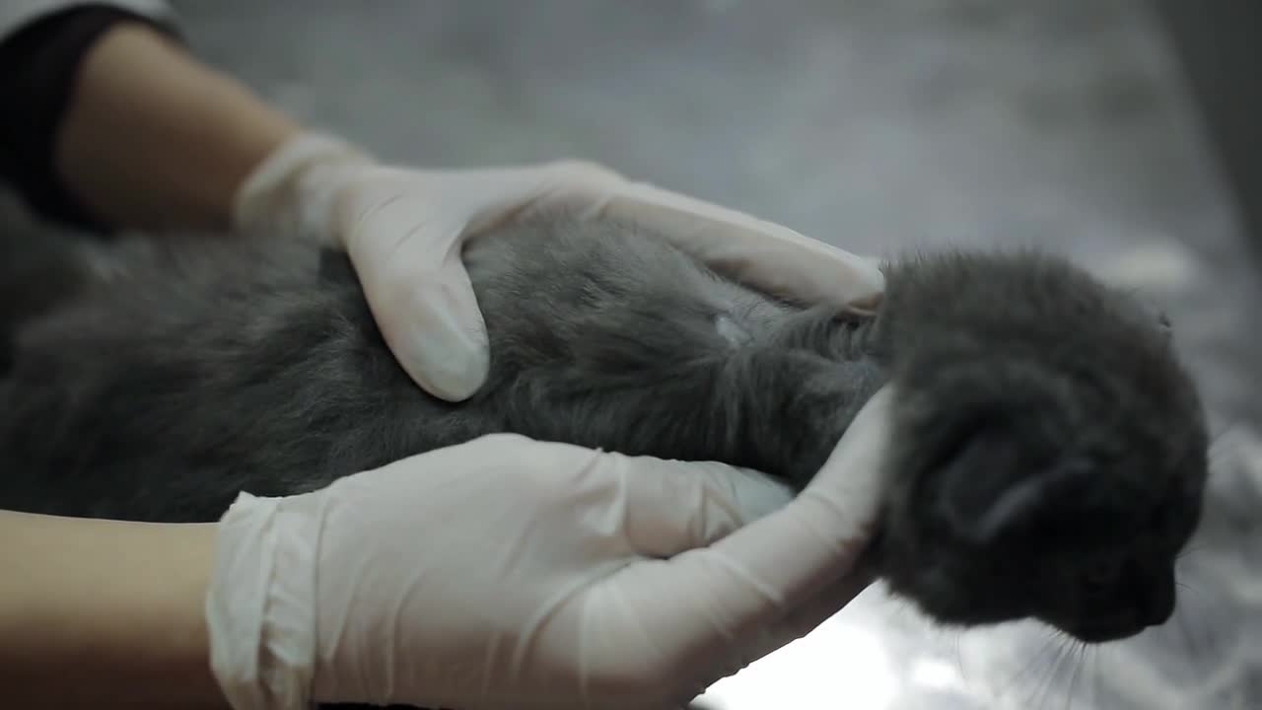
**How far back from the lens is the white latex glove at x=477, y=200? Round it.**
Approx. 38cm.

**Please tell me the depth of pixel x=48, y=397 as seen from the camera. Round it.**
Approx. 37cm.

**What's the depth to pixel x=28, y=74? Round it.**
Approx. 47cm.

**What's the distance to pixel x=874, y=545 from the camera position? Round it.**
Approx. 32cm.

